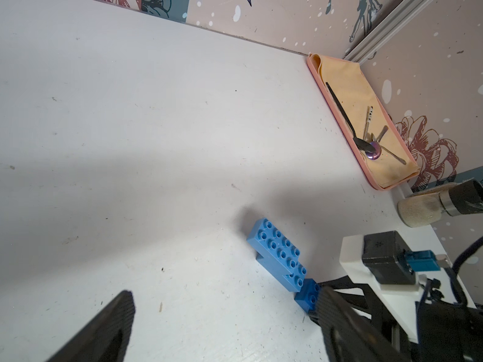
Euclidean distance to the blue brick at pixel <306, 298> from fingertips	0.220 meters
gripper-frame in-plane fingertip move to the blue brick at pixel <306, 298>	right by 0.105 meters and down by 0.159 meters
